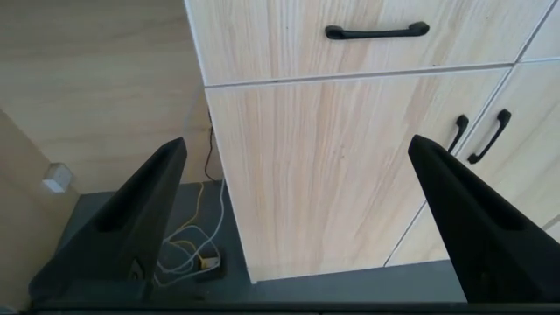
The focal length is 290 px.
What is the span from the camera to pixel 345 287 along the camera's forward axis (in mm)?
1004

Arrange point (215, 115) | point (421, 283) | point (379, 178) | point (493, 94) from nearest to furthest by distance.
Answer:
point (215, 115)
point (493, 94)
point (379, 178)
point (421, 283)

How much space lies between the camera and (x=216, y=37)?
1.149ft

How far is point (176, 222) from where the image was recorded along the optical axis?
1147mm

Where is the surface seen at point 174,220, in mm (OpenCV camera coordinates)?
(-420, 254, 1153)

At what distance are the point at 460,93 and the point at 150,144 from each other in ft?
3.299

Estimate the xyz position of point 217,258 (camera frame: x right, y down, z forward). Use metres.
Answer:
(-0.229, 0.377, 1.071)

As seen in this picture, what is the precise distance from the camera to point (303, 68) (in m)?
0.407

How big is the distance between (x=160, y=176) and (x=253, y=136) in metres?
0.405

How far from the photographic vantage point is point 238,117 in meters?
0.462

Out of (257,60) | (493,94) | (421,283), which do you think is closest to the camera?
(257,60)

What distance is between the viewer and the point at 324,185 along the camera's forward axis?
665 millimetres

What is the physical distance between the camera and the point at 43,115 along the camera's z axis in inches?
36.95

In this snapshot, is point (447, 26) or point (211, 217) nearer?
point (447, 26)

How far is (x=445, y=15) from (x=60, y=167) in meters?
1.318

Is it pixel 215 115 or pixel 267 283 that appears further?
pixel 267 283

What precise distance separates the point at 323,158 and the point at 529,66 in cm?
38.5

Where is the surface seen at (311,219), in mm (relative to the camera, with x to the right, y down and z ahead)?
(90, 167, 779)

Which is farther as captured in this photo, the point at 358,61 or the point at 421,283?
the point at 421,283

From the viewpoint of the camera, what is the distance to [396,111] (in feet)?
1.670

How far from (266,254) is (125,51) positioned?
2.369ft

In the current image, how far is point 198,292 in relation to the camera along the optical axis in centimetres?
100.7

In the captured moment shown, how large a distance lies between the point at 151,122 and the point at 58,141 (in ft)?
1.160
